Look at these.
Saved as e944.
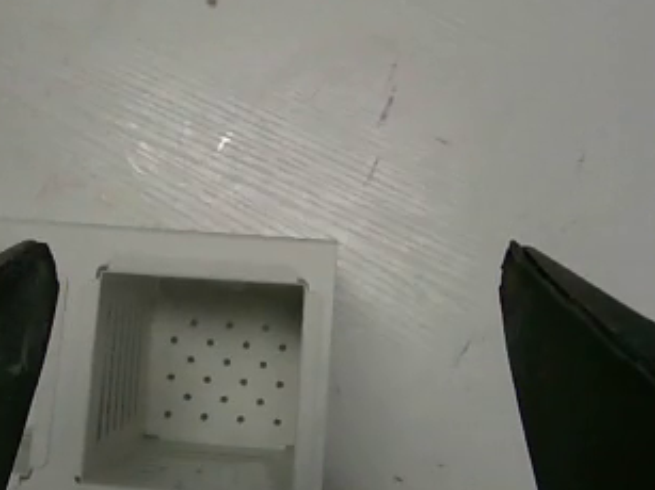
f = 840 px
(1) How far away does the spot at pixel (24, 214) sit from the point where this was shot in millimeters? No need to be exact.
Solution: 434 mm
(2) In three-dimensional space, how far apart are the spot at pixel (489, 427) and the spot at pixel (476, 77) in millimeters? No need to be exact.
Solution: 181 mm
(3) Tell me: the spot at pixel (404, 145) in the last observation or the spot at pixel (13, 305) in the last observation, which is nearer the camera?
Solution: The spot at pixel (13, 305) in the last observation
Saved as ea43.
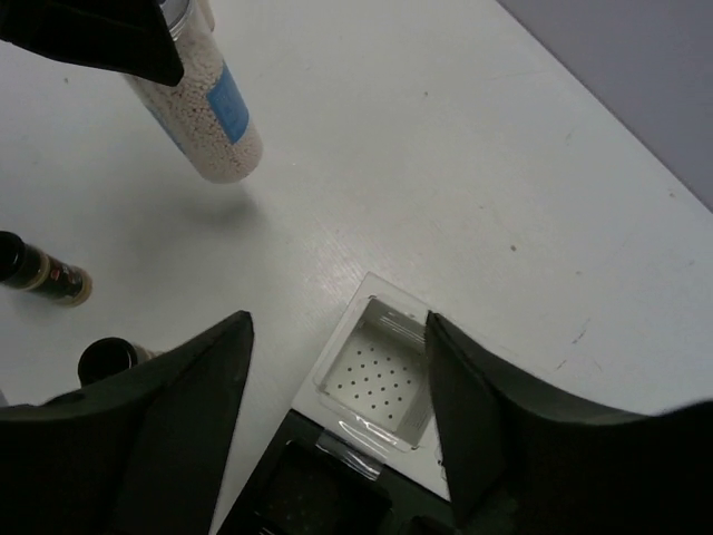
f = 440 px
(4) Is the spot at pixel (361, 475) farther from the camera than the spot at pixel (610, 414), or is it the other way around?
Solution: The spot at pixel (361, 475)
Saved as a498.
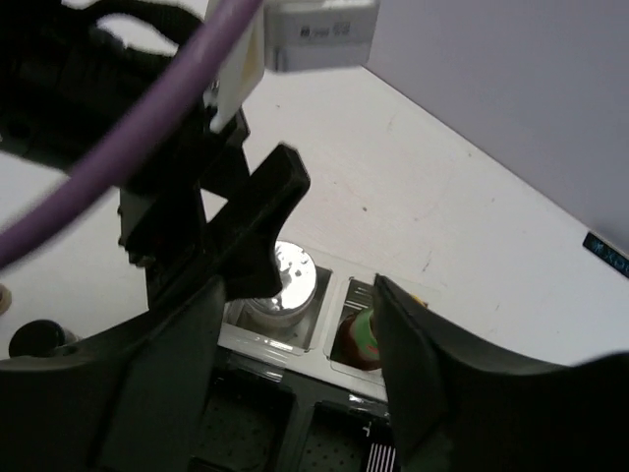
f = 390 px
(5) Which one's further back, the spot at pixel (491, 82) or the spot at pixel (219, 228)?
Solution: The spot at pixel (491, 82)
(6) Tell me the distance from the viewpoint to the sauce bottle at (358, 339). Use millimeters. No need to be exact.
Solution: 296 mm
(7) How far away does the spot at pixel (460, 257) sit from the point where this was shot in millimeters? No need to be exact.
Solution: 522 mm
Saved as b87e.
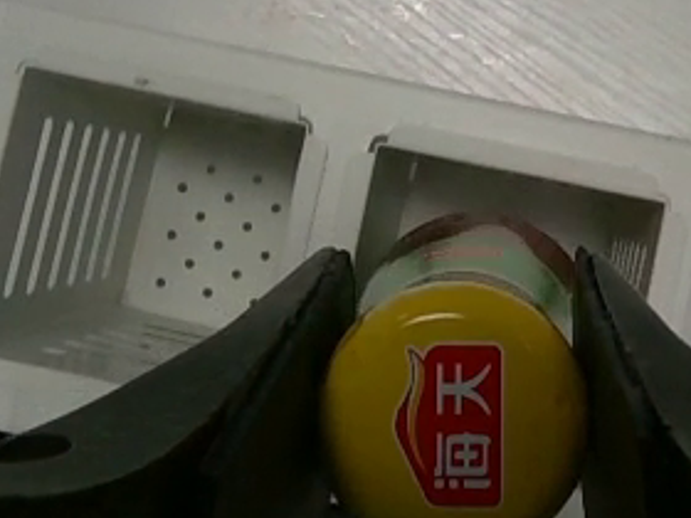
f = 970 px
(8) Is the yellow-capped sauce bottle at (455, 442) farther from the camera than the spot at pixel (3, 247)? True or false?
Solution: False
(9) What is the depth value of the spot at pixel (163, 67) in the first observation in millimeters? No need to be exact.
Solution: 441 mm
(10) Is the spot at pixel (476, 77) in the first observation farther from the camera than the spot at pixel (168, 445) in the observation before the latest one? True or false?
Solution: True
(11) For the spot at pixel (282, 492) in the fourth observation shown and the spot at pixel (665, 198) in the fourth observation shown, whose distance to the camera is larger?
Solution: The spot at pixel (665, 198) in the fourth observation shown
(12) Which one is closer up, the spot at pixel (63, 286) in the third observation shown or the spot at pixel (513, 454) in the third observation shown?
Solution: The spot at pixel (513, 454) in the third observation shown
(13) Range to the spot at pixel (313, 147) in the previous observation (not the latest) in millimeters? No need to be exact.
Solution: 561 mm
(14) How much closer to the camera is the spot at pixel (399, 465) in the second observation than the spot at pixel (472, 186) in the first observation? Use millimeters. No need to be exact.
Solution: 160 mm
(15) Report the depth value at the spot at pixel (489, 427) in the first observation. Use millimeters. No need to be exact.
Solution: 428 mm
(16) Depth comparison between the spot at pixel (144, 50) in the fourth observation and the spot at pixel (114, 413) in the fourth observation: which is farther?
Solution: The spot at pixel (144, 50) in the fourth observation
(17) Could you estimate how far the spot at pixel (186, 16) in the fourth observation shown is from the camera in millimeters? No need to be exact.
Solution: 383 mm
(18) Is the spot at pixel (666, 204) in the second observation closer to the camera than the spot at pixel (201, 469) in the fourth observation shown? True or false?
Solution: False
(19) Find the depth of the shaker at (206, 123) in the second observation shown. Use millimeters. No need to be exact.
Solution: 292 mm
